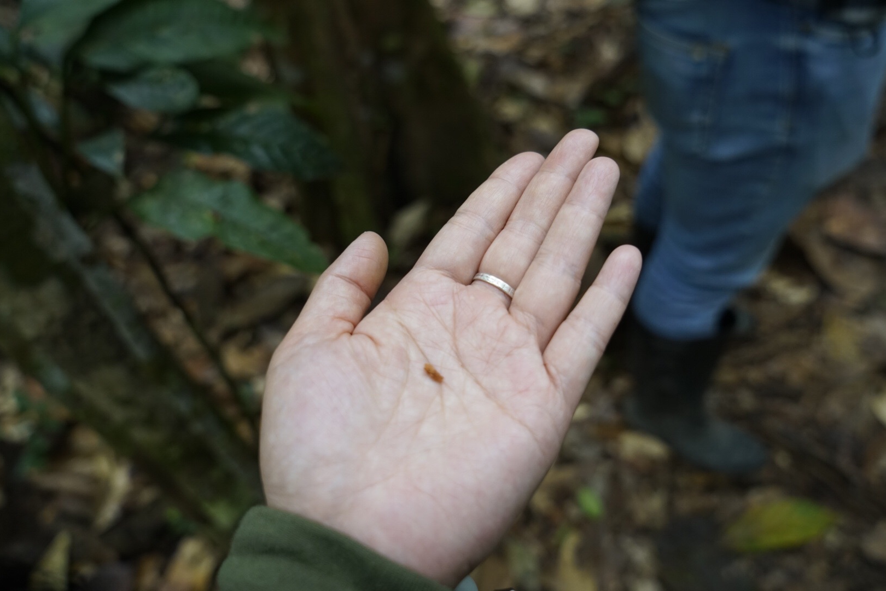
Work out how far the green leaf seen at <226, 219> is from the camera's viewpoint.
51.6 centimeters
